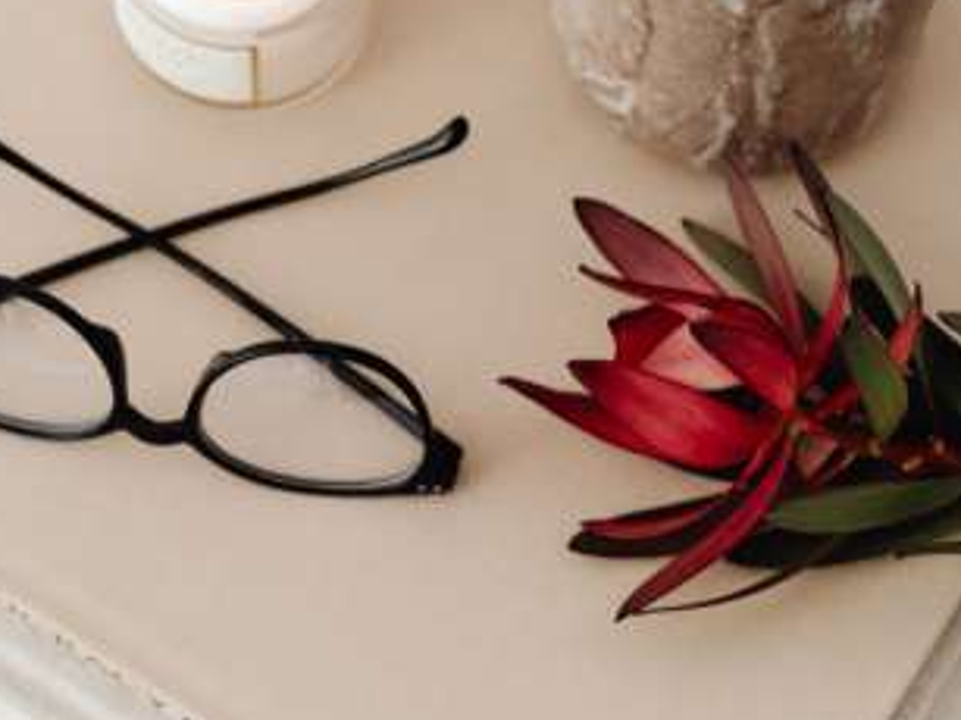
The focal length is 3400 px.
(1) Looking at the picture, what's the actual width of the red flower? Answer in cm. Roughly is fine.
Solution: roughly 10 cm
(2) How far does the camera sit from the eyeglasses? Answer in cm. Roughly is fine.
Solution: Maybe 81 cm.
